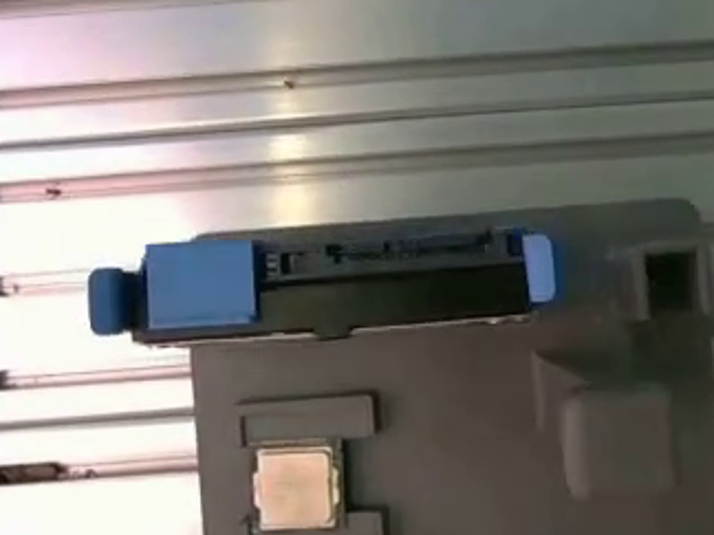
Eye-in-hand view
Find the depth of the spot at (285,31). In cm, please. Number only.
38
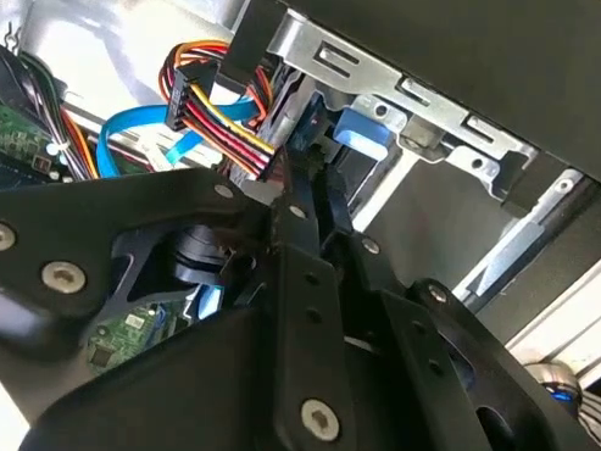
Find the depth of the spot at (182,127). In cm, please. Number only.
16
